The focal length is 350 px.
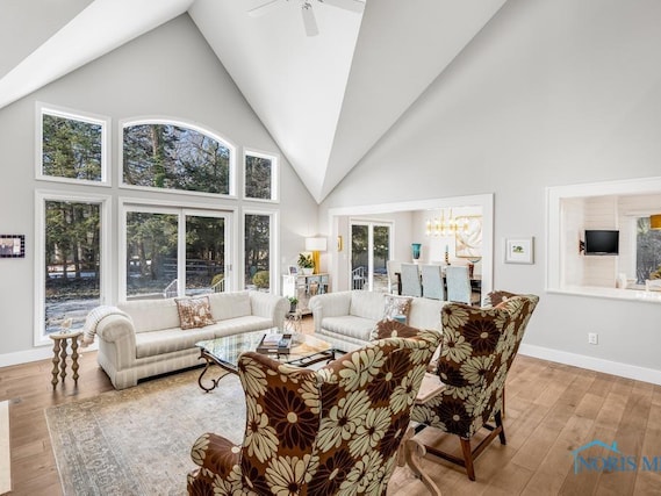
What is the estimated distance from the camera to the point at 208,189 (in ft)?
19.7

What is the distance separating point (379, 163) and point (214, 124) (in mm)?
2937

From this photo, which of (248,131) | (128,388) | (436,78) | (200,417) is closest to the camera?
(200,417)

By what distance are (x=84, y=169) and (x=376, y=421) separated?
17.0ft

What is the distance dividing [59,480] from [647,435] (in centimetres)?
417

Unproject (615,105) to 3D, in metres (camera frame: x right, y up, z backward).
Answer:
(3.19, 1.61, -4.02)

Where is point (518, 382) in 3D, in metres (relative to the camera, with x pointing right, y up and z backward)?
(2.00, -1.43, -3.79)

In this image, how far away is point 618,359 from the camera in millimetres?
4041

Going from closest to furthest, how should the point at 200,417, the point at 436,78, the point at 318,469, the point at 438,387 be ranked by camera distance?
the point at 318,469
the point at 438,387
the point at 200,417
the point at 436,78

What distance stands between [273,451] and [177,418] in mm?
2212

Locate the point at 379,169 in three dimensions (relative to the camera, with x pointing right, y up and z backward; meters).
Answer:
(0.88, 1.43, -6.43)

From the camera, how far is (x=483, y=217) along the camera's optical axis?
5112mm

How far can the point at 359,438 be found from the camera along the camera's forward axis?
126 cm

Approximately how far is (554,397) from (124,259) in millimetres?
5499

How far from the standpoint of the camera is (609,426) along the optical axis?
289 cm

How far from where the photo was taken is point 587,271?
18.2ft

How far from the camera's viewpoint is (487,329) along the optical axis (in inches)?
77.3

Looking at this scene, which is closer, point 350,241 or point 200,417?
point 200,417

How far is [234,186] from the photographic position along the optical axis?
6252 millimetres

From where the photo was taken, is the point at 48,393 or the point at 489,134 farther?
the point at 489,134

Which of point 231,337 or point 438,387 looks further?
point 231,337

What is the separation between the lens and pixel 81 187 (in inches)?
183

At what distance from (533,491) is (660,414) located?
1924 millimetres
